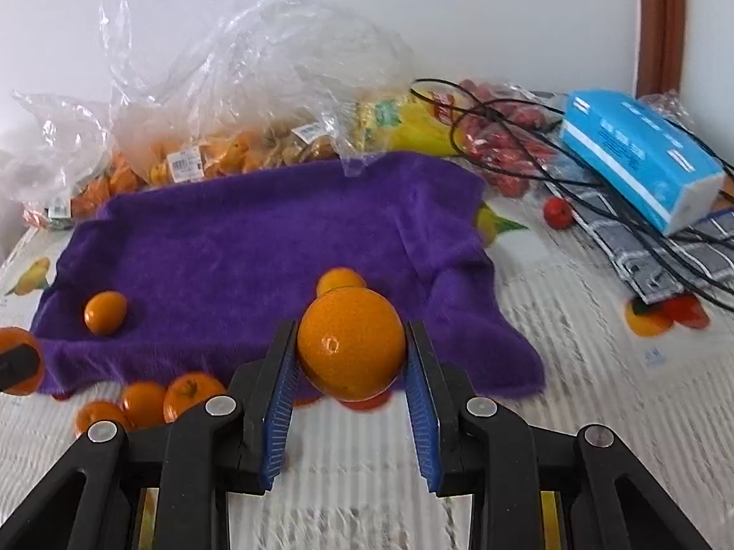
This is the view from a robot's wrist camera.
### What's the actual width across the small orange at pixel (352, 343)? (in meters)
0.029 meters

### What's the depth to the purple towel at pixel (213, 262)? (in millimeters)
327 millimeters

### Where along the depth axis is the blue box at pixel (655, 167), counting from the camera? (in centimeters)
24.0 centimeters

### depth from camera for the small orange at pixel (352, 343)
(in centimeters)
9.9 centimeters

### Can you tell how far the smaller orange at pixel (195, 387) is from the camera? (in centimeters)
19.5 centimeters

